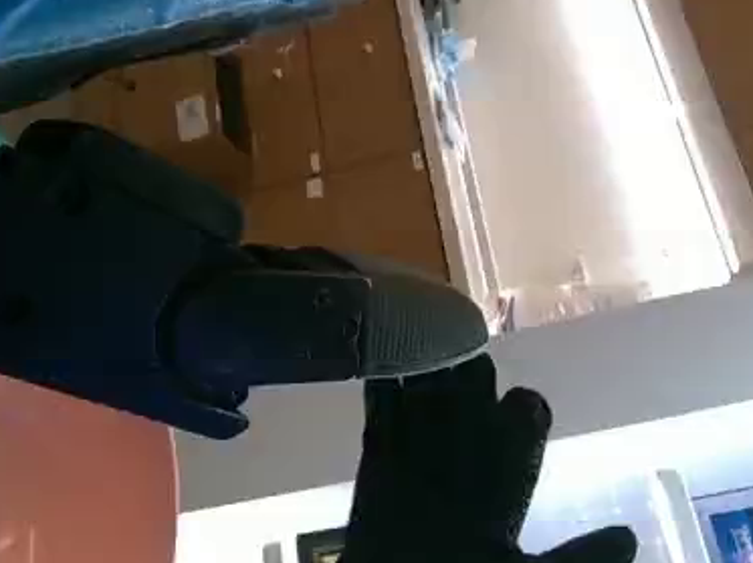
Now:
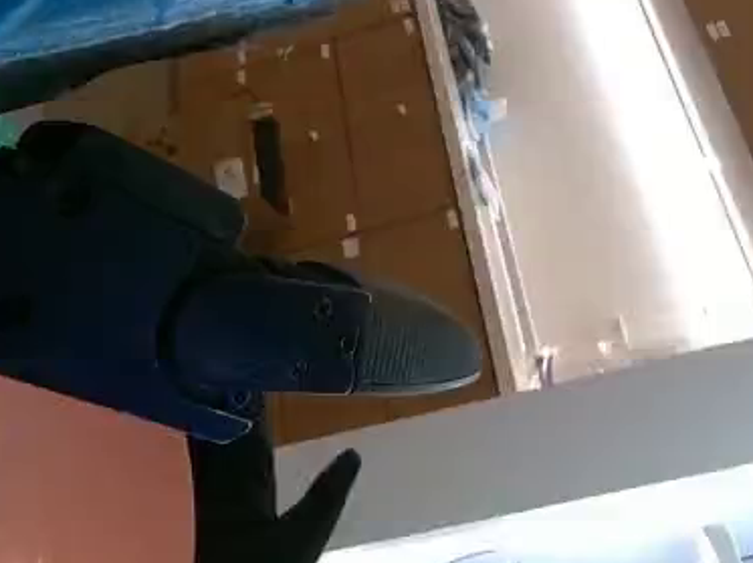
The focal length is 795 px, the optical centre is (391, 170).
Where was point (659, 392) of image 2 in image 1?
[619, 339]
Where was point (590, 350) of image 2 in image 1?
[552, 292]
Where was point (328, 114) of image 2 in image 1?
[292, 50]
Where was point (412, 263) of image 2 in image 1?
[376, 204]
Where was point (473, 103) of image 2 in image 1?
[441, 43]
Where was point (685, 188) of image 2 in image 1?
[650, 133]
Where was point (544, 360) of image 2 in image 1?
[505, 302]
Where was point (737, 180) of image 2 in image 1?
[702, 126]
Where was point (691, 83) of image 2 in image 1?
[661, 27]
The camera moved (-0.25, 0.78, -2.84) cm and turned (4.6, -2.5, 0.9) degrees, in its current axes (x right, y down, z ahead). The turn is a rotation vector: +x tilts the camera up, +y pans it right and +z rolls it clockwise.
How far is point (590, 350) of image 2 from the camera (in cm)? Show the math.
In image 1: (552, 292)
Lens distortion: small
Corrected for the turn = (552, 292) rotated by (-4.6, 2.5, -0.9) degrees = (594, 357)
Parallax in y = 357 - 350 = 7 px, too small to triangulate
Estimated depth: about 196.9 cm
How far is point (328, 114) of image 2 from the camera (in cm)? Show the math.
In image 1: (292, 50)
Lens distortion: small
Corrected for the turn = (292, 50) rotated by (-4.6, 2.5, -0.9) degrees = (326, 116)
Parallax in x = 326 - 328 = -2 px, too small to triangulate
Estimated depth: about 206.6 cm
